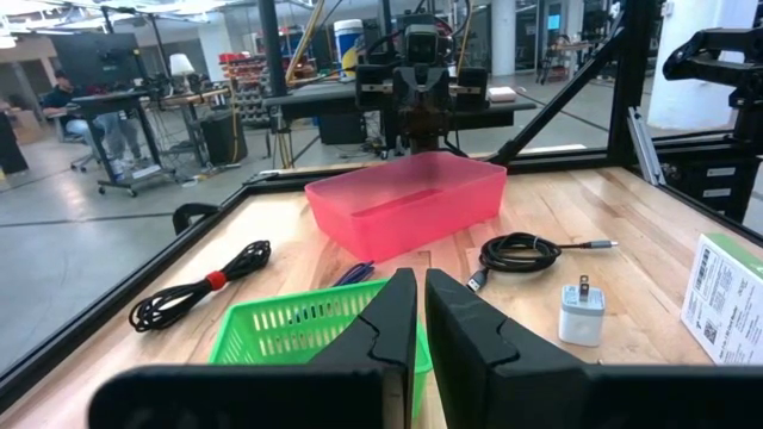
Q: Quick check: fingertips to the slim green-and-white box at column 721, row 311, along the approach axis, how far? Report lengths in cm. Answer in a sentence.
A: Projected onto the approach axis, the distance from the fingertips to the slim green-and-white box at column 721, row 311 comes to 15 cm.
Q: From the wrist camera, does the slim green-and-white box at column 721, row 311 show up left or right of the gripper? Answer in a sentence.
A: The slim green-and-white box at column 721, row 311 is positioned to the gripper's right.
